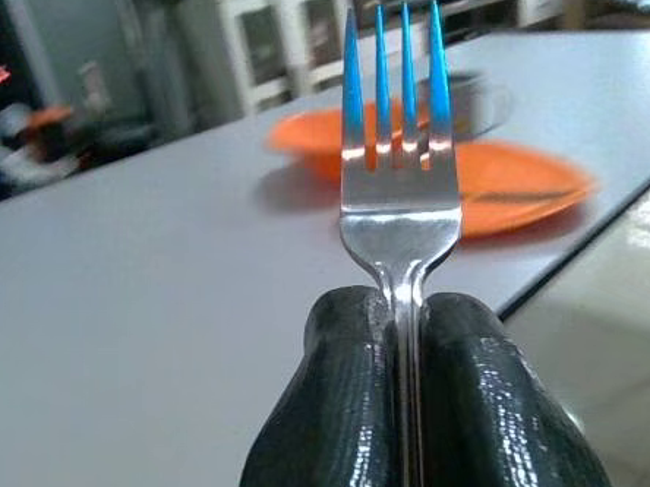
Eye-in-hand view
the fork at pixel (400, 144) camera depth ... 0.137 m
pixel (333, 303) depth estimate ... 0.104 m
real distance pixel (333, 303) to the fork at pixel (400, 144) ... 0.049 m
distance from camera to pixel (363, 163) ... 0.134 m
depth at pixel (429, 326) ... 0.080 m
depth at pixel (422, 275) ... 0.110 m
